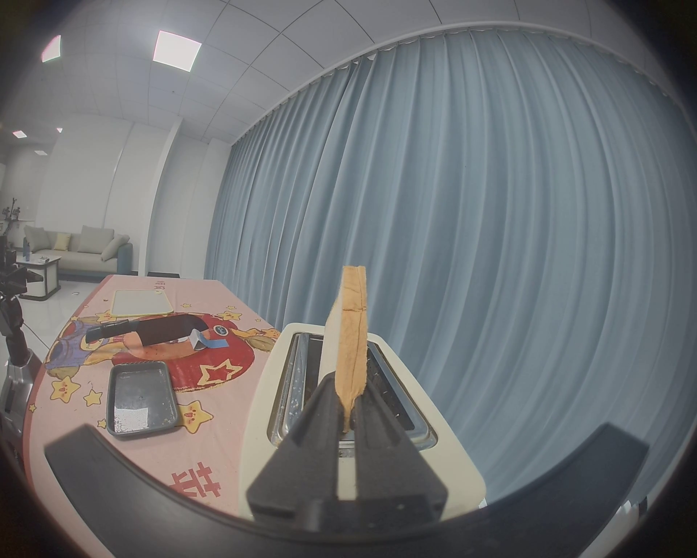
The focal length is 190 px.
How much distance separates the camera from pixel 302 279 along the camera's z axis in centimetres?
122.6

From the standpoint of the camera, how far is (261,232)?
1.671 m

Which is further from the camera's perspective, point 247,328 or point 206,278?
point 206,278

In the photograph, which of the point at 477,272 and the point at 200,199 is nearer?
the point at 477,272

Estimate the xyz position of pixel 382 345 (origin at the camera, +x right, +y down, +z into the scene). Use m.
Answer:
(0.042, 0.083, 0.225)

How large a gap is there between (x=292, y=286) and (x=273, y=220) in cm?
66.4

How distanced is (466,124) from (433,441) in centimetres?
112.9

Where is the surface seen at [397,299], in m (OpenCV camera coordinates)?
(0.229, 0.098, 0.861)

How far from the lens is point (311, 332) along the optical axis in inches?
8.57

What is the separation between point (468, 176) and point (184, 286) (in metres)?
1.331

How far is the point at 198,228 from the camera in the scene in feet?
9.825

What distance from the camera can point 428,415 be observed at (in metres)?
0.108

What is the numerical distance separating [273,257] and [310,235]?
1.587 feet

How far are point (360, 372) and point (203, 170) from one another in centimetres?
445.0

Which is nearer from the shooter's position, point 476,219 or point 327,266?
point 476,219

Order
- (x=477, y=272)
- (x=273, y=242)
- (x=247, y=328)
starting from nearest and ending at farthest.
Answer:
(x=247, y=328) < (x=477, y=272) < (x=273, y=242)

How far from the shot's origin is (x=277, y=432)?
7.8cm

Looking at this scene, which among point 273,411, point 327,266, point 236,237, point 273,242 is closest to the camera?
point 273,411

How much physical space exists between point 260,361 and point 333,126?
4.861 ft

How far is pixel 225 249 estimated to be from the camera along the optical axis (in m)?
2.382

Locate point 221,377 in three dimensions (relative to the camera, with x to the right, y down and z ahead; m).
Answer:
(-0.231, 0.181, 0.281)

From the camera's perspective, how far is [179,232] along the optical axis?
2797mm

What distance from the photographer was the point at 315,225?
3.898 feet
